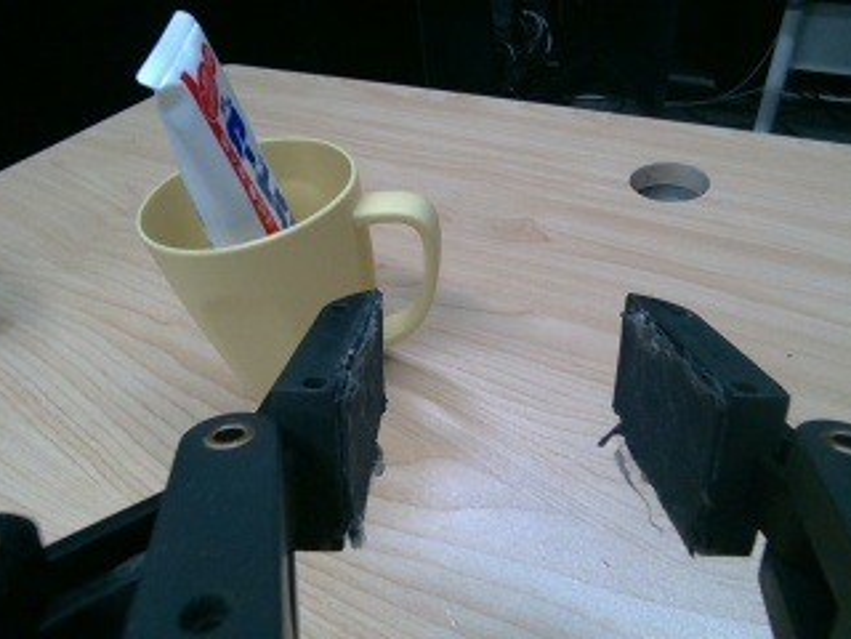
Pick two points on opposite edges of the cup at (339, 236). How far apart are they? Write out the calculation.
Physical size ≈ 10.1 cm
Opposite edges: (181, 299), (429, 202)
Apparent size = √((429 - 181)² + (299 - 202)²) = 266 px
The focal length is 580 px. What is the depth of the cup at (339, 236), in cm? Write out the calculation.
Depth = focal length · physical size / apparent size = 580 · 10.1 / 266 = 22.0 cm
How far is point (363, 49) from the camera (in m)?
1.498
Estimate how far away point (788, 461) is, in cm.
7.0
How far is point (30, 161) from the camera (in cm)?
53.5
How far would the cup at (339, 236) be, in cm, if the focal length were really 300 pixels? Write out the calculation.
Depth = focal length · physical size / apparent size = 300 · 10.1 / 266 = 11.4 cm
